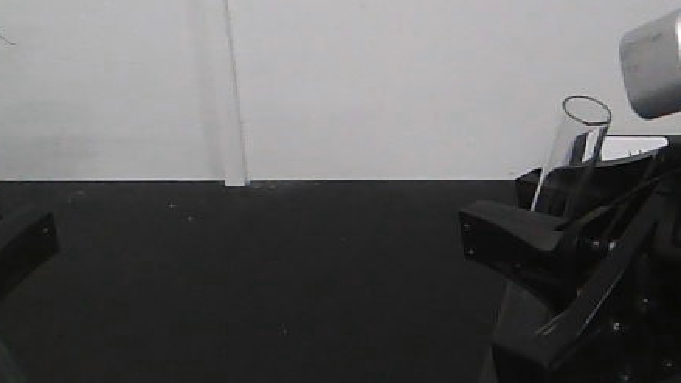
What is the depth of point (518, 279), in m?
0.274
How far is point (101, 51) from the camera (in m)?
0.942
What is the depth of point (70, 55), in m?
0.943
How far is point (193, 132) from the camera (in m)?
0.981
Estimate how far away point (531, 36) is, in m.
0.921
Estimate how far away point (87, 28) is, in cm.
93.1
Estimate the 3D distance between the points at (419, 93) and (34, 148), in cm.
50.8
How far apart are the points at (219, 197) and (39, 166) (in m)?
0.252
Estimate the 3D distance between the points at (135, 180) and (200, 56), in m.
0.209
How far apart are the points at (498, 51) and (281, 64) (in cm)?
26.7
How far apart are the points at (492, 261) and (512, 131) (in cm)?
69.9
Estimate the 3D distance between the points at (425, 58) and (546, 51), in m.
0.148
